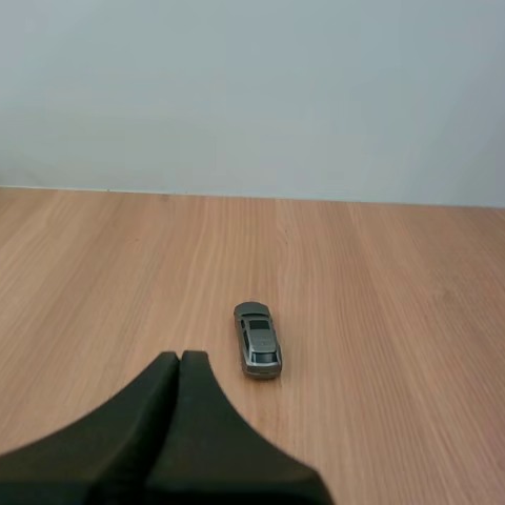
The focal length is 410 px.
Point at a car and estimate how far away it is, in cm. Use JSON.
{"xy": [260, 347], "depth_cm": 26.7}
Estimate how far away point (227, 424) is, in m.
0.074
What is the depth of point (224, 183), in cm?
48.0
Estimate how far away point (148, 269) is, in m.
0.368
